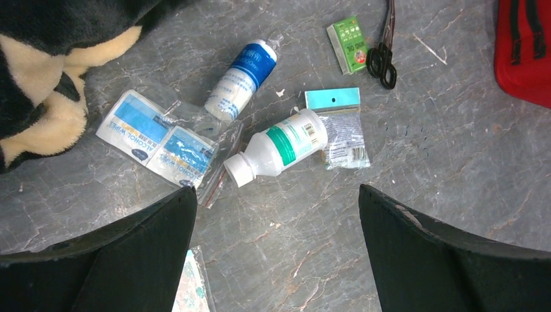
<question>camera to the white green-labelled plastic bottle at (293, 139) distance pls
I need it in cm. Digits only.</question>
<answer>26.2</answer>
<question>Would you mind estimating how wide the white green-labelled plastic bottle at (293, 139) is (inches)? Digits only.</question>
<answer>1.6</answer>
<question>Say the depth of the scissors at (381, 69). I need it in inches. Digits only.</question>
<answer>13.1</answer>
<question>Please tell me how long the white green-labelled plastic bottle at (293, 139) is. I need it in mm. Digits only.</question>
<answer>101</answer>
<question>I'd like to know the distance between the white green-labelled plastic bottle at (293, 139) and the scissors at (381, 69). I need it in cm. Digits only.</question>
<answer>15.5</answer>
